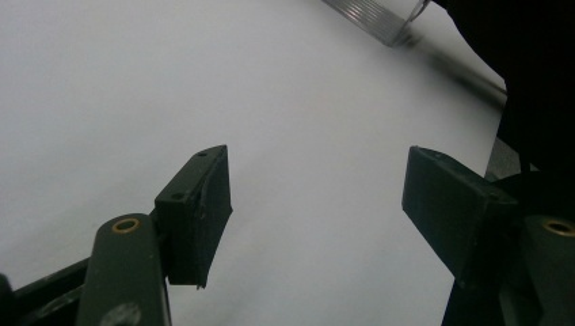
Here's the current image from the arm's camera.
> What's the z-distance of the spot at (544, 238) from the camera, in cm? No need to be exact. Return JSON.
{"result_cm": 6}
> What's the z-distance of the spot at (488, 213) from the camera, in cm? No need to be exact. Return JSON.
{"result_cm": 7}
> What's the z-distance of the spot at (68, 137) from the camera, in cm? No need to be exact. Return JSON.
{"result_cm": 17}
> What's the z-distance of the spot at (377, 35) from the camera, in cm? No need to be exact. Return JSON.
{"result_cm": 36}
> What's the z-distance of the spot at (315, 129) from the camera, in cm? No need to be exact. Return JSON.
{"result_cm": 24}
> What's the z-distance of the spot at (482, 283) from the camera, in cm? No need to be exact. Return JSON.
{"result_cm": 8}
